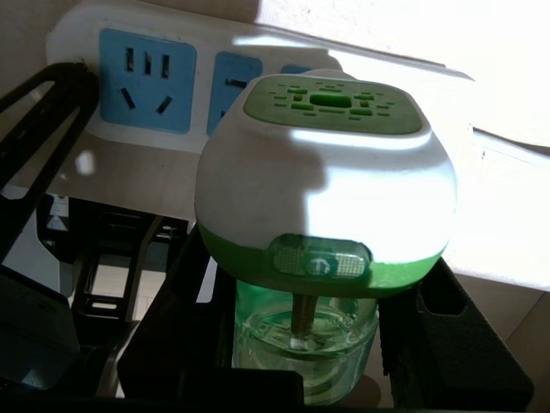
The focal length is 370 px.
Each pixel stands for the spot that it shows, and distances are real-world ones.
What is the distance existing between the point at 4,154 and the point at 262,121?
0.102 meters

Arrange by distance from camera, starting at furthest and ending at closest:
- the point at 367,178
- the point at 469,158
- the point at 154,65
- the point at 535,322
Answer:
1. the point at 535,322
2. the point at 469,158
3. the point at 154,65
4. the point at 367,178

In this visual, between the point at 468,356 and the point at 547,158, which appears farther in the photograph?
the point at 547,158

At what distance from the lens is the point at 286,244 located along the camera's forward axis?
0.068 meters

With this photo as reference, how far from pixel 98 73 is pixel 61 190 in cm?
6.8

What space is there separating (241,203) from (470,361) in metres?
0.052

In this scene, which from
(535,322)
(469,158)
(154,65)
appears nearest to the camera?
(154,65)

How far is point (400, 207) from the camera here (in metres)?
0.067

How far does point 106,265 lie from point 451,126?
2.653 ft

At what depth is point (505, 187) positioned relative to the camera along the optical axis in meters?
0.207

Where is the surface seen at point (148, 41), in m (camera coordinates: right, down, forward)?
(-0.053, -0.068, 0.152)

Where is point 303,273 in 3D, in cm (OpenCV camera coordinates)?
(0.5, 1.3, 7.0)

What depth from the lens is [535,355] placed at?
51.69 inches

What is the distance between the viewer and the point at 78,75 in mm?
143

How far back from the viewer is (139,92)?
0.527ft

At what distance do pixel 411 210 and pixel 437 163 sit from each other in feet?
0.036

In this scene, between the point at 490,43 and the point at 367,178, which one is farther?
the point at 490,43

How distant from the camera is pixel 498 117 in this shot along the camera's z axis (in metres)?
0.188

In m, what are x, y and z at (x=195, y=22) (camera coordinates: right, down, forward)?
(-0.033, -0.077, 0.153)

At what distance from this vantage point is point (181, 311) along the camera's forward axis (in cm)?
7.8

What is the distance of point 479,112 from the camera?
7.30 inches

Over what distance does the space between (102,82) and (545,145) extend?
22.7cm

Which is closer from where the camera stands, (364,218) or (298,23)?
(364,218)
